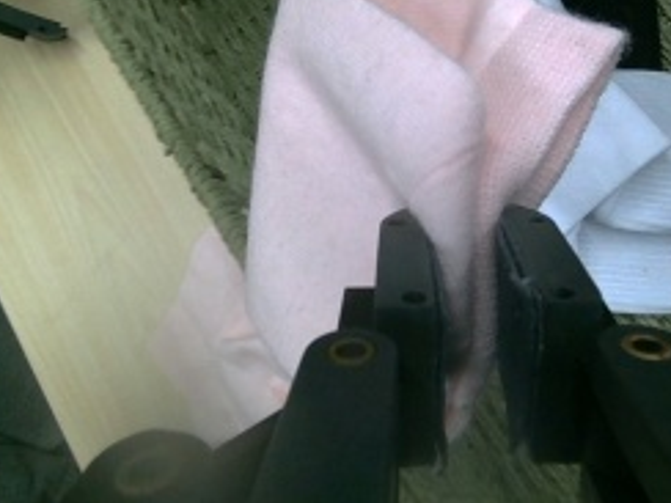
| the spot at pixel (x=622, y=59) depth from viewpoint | 24.7 cm |
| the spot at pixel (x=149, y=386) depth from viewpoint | 32.1 cm |
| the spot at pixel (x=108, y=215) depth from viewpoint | 33.5 cm |
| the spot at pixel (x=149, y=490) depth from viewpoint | 5.8 cm |
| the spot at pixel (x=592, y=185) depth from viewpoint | 22.5 cm |
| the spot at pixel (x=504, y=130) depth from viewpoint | 11.1 cm |
